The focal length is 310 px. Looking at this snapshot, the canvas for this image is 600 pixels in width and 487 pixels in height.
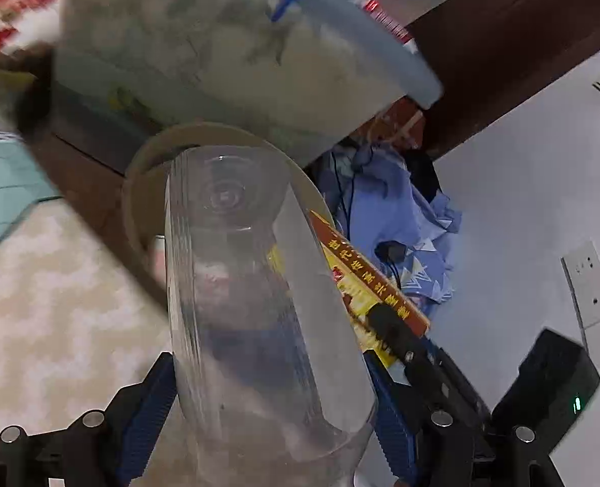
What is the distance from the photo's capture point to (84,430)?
0.181ft

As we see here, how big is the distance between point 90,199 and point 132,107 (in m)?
0.159

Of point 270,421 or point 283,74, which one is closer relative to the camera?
point 270,421

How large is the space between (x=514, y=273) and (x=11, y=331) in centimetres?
85.7

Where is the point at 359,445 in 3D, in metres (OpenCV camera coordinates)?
(0.020, 0.061, 0.080)

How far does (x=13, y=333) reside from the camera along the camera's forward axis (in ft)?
0.348

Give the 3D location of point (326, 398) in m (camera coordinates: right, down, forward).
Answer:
(0.009, 0.046, 0.084)

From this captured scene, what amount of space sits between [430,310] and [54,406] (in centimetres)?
78.2

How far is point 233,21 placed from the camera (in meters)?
0.229

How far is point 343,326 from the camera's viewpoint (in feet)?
0.334

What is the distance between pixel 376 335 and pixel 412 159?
30.45 inches

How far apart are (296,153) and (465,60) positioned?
34.73 inches

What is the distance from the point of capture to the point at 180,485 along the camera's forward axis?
0.398ft

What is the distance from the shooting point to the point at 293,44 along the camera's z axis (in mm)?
244

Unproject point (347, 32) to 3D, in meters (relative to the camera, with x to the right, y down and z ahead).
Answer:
(0.045, -0.184, 0.221)

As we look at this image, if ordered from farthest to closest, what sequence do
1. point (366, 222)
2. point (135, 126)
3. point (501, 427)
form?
point (366, 222)
point (135, 126)
point (501, 427)

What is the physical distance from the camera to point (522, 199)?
2.238 ft

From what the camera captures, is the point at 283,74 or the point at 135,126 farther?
the point at 135,126

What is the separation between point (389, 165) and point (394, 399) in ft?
2.493

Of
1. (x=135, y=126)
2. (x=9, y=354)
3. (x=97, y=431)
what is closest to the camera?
(x=97, y=431)

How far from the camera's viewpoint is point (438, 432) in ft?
0.218

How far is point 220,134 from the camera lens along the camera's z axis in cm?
30.4

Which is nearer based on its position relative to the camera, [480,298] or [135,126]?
[135,126]
